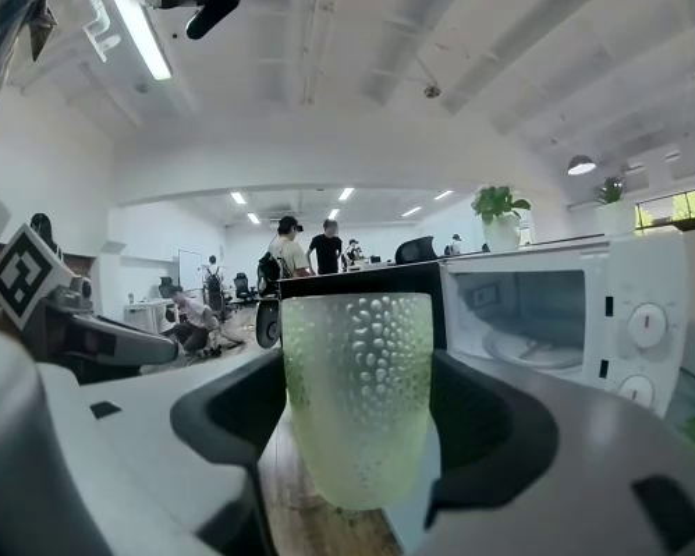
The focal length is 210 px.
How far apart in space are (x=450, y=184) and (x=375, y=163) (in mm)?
1338

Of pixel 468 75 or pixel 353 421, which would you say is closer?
pixel 353 421

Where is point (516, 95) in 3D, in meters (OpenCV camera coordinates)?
(2.748, -2.905, 2.026)

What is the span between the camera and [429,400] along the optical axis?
85 millimetres

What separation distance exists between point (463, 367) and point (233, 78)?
3.188 meters

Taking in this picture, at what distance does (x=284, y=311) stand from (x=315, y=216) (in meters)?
5.583

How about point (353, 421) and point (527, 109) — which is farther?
point (527, 109)

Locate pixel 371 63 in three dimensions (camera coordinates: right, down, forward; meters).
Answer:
(0.260, -2.653, 1.813)

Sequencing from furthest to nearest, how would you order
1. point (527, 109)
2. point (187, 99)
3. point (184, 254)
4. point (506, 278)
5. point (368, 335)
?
point (184, 254) > point (527, 109) > point (187, 99) > point (506, 278) > point (368, 335)

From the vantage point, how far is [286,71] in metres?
1.764

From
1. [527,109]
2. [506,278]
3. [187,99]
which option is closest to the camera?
[506,278]

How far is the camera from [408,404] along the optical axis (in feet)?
0.264

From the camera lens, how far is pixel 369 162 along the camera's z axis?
2.686m

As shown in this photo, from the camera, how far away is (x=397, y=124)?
2.698 meters

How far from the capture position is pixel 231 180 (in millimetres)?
2282

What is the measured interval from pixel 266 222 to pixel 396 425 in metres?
5.746

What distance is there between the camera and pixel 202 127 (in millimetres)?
2094

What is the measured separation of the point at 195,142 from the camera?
2.102 meters

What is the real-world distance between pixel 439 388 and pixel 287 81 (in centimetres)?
320.3

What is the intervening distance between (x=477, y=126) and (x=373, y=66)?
2.443 meters

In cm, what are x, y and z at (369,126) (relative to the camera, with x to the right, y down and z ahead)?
(31.1, -224.2, 261.5)

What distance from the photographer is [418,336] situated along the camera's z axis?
0.267 feet

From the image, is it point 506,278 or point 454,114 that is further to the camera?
point 454,114
